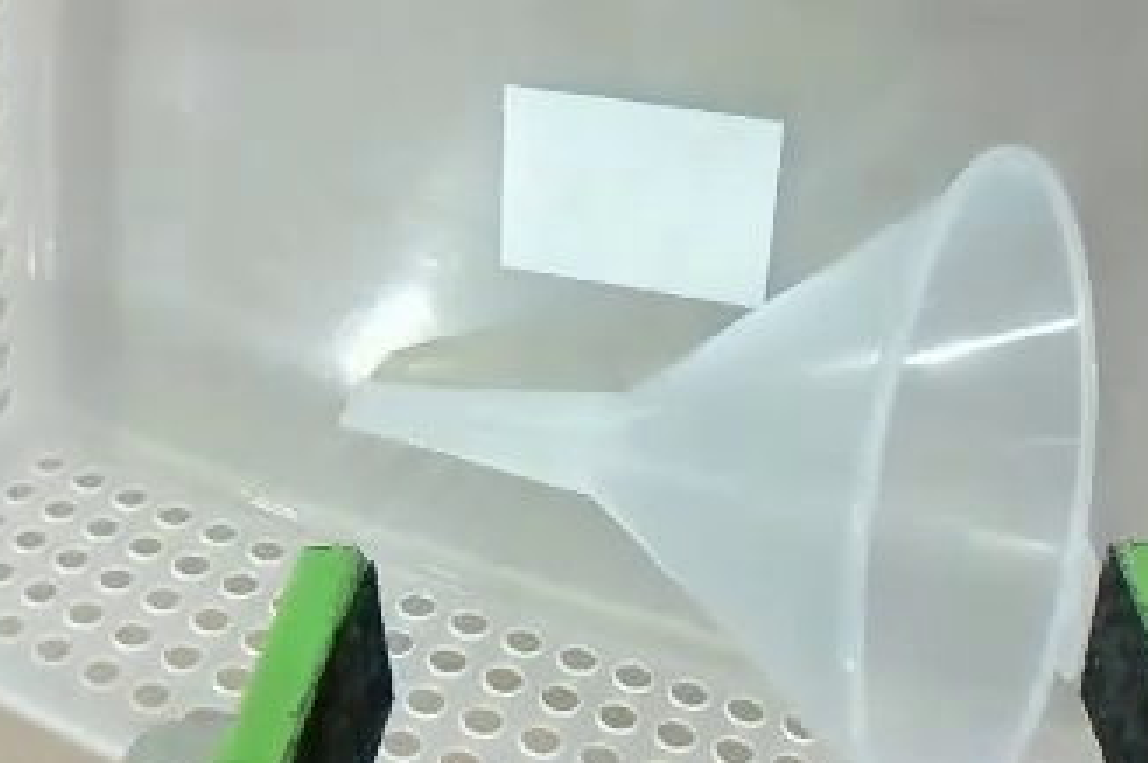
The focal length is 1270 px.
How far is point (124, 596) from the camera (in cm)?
24.0
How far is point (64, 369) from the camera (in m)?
0.276
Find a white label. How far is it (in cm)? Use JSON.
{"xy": [624, 190], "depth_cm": 22.8}
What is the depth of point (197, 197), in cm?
25.0
